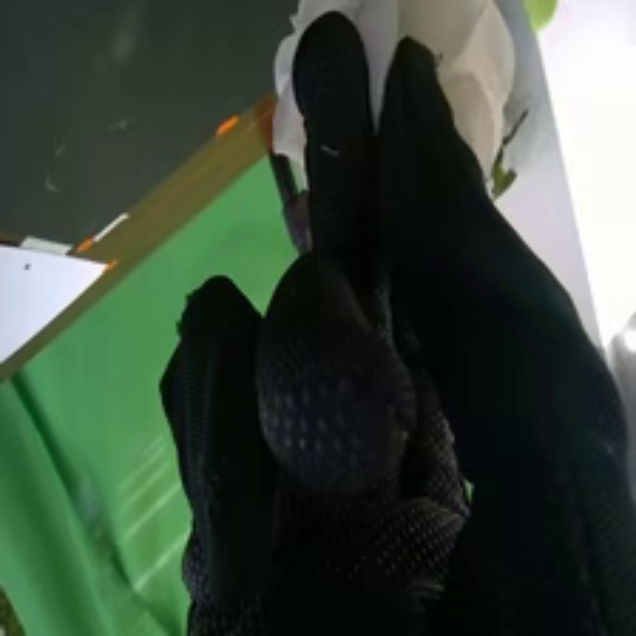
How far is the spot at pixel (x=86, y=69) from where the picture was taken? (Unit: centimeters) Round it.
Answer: It's about 12 cm away.
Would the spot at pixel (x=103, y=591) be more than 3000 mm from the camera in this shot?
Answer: no
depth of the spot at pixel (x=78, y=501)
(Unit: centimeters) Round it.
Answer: I'd say 110 cm.
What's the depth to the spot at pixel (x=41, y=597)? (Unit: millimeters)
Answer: Close to 1065 mm.
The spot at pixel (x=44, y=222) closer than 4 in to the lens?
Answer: no
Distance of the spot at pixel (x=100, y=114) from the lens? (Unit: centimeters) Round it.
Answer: It's roughly 15 cm from the lens.
